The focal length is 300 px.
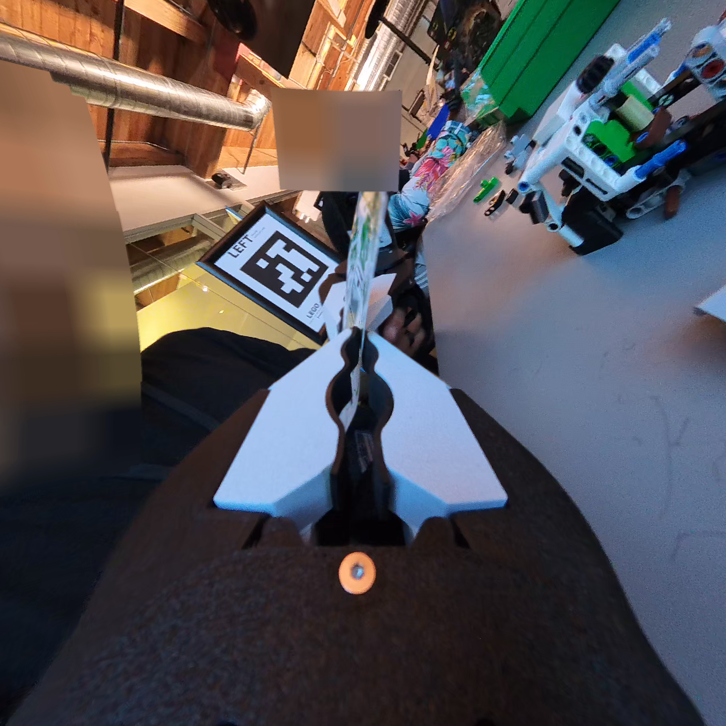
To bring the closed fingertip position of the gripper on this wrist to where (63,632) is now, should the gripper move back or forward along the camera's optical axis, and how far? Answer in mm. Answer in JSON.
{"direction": "forward", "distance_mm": 46}

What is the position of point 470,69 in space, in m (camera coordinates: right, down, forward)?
(0.437, -1.187, 1.233)

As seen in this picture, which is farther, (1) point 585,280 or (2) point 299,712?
(1) point 585,280

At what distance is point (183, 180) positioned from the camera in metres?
3.48

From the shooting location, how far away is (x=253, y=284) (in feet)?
2.18

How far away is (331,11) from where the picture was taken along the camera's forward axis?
455.5cm

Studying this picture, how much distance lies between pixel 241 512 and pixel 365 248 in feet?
0.38

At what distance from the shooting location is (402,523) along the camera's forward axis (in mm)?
207

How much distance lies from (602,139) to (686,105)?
9.4cm

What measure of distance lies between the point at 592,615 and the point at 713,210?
0.575 ft

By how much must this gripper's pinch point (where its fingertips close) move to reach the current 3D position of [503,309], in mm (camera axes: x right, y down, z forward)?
(111, -27, 86)

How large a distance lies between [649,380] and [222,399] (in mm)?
357

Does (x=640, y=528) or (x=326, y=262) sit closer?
(x=640, y=528)

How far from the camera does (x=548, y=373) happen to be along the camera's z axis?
163mm

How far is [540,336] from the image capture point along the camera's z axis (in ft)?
0.61

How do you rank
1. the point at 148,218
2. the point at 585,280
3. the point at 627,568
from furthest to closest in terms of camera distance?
the point at 148,218 > the point at 585,280 > the point at 627,568

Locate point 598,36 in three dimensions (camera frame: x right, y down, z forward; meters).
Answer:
(0.299, -0.415, 0.386)

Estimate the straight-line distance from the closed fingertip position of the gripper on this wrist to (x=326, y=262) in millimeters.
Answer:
661

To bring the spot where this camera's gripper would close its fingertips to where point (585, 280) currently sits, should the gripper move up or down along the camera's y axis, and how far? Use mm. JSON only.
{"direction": "up", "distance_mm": 33}

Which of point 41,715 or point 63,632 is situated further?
point 63,632

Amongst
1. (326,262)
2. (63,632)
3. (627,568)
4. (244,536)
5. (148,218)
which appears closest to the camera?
(244,536)

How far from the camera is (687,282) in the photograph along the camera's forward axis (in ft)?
0.41

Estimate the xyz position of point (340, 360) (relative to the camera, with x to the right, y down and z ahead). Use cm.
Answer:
(-0.8, -0.1, 10.9)

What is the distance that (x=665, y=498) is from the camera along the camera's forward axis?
9.5cm

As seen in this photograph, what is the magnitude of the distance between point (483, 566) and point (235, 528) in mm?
46

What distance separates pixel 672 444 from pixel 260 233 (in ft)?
2.55

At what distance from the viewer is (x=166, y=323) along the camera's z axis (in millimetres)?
3219
